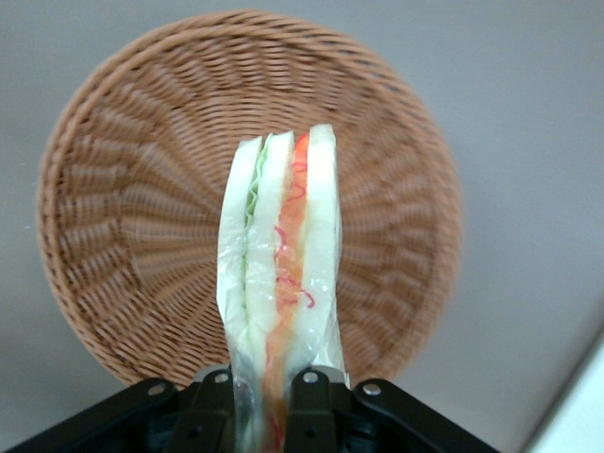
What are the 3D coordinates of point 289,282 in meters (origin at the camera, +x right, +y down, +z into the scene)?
(-0.006, 0.019, 0.137)

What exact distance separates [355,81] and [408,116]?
41 millimetres

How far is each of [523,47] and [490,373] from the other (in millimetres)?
276

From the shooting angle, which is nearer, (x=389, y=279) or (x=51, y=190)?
(x=51, y=190)

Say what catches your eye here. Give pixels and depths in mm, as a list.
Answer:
- sandwich (279, 274): 139 mm
- reddish-brown wicker basket (123, 217): 293 mm

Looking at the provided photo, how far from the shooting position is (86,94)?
234 mm

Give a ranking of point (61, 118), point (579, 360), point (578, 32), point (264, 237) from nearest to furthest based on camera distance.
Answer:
point (264, 237), point (61, 118), point (578, 32), point (579, 360)

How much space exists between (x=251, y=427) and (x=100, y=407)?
1.73 inches

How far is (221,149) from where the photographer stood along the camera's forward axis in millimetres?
281

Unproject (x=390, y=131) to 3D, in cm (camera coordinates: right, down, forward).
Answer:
(5.9, -6.8, 25.0)

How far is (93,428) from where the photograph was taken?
9.2cm

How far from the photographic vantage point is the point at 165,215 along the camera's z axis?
29.3cm

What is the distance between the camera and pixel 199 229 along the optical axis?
0.968ft

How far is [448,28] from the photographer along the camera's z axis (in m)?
0.275

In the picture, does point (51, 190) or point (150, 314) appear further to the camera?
point (150, 314)

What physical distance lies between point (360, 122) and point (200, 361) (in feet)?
0.757

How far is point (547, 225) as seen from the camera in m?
0.305

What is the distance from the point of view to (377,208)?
0.287 meters
